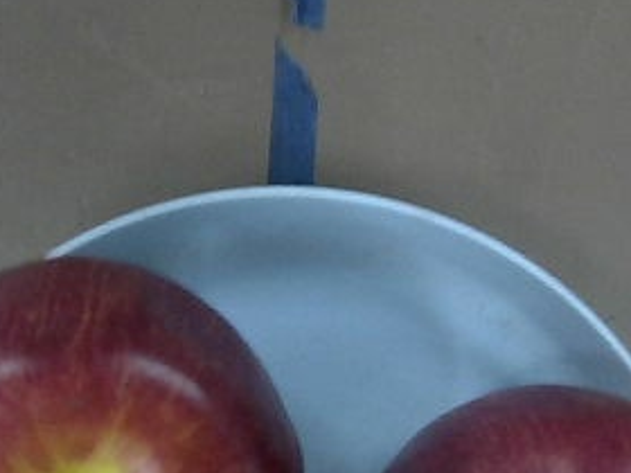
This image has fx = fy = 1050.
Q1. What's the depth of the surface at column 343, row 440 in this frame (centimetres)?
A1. 22.6 cm

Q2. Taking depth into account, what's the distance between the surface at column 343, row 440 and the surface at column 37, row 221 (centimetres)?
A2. 8.2 cm

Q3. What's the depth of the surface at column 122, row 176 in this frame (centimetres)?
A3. 22.7 cm

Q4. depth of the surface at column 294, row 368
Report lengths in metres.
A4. 0.225 m

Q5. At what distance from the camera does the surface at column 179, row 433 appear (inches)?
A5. 6.3 in

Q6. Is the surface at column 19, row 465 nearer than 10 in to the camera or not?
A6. yes

